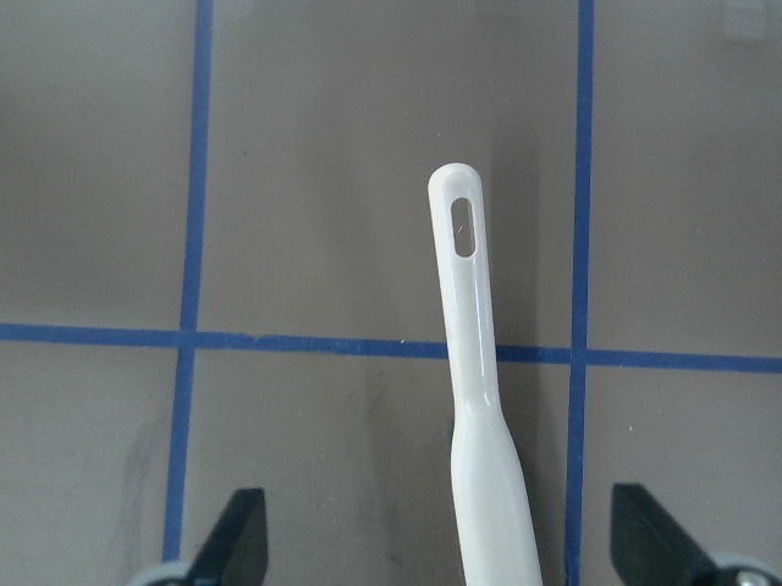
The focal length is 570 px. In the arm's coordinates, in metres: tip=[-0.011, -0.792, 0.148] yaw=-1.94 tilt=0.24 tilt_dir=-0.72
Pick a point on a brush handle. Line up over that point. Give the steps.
Brush handle: pixel (486, 479)
Going straight down, the gripper lands at: (396, 434)
Error right in the image ~ 0.041 m
Error up in the image ~ -0.018 m
Image right, in the arm's axes = (cos(yaw), sin(yaw)) = (cos(-1.94), sin(-1.94)) = (-0.361, -0.933)
Image up, in the arm's axes = (-sin(yaw), cos(yaw)) = (0.933, -0.361)
Move = error right * image right + error up * image up = 0.041 * (-0.361, -0.933) + (-0.018) * (0.933, -0.361) = (-0.032, -0.032) m
Goal = tip + move = (-0.011, -0.792) + (-0.032, -0.032) = (-0.043, -0.824) m
Distance to move = sqrt((-0.032)**2 + (-0.032)**2) = 0.045 m
Lined up before moving (within 0.02 m)? 0.045 >= 0.02, so no
